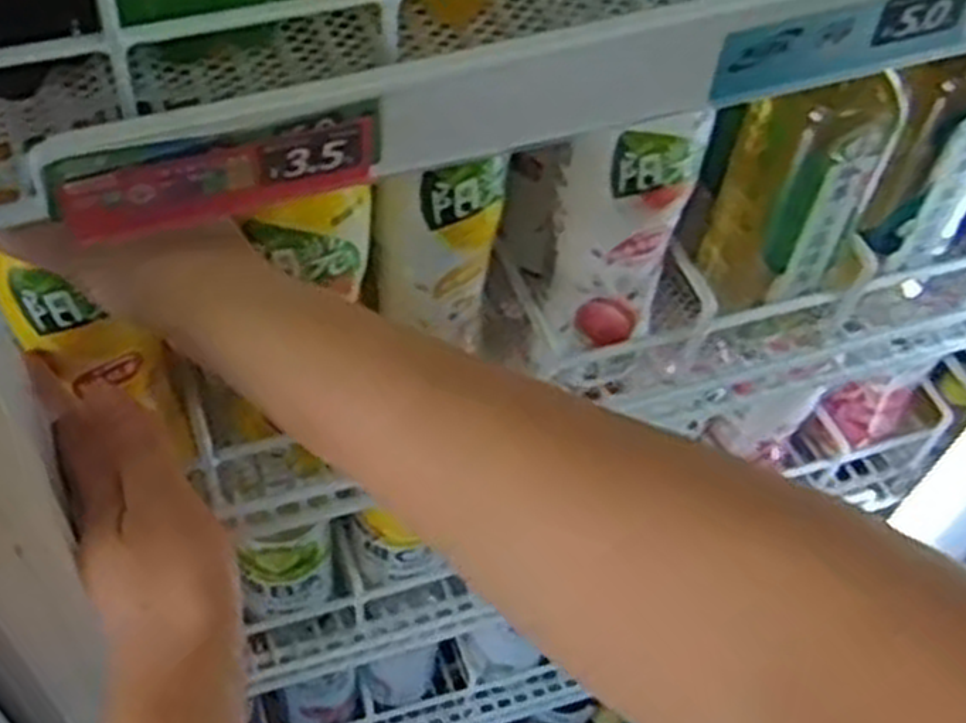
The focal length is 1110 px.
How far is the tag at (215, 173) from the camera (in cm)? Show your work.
Edges: (53, 219), (379, 142)
Physical span ≈ 10.7 cm
Apparent span = √((379 − 53)² + (219 − 142)²) = 335 px
Depth = focal length × physical span / apparent span = 1110 × 10.7 / 335 = 35.5 cm
